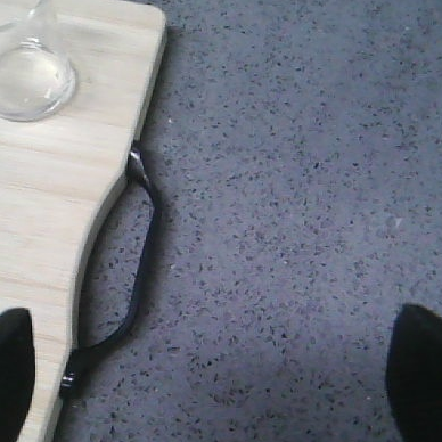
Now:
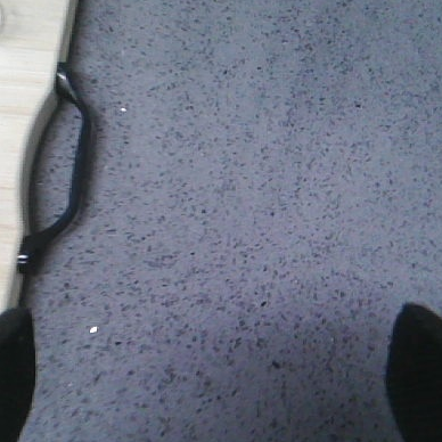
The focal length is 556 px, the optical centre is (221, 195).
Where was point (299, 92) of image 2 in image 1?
[401, 198]
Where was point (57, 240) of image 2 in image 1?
[108, 356]
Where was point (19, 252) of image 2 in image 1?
[64, 373]
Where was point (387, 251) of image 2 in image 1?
out of view
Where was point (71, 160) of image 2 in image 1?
[133, 254]
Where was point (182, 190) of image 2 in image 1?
[260, 306]
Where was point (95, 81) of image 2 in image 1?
[169, 162]
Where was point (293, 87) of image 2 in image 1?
[395, 191]
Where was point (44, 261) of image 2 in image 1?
[91, 381]
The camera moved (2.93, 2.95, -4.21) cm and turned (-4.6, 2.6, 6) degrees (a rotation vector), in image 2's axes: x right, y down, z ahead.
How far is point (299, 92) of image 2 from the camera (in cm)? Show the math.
In image 1: (401, 198)
Lens distortion: small
Corrected for the turn = (401, 198) rotated by (4.6, -2.6, -6) degrees = (371, 136)
Disparity in x = 371 − 299 = 72 px
Pixels from centre = 371 − 221 = 150 px
Depth = (focal length × move right − pixels from centre × move ahead) / disparity = (556 × 2.93 − 150 × (-4.21)) / 72 = (1629.08 − (-631.5)) / 72 = 2260.58 / 72 = 31.4 cm
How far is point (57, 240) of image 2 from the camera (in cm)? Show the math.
In image 1: (108, 356)
Lens distortion: small
Corrected for the turn = (108, 356) rotated by (4.6, -2.6, -6) degrees = (99, 322)
Disparity in y = 322 − 240 = 82 px
Pixels from centre = 322 − 195 = 127 px
Depth = (focal length × move down − pixels from centre × move ahead) / disparity = (556 × 2.95 − 127 × (-4.21)) / 82 = (1640.2 − (-534.67)) / 82 = 2174.87 / 82 = 26.5 cm
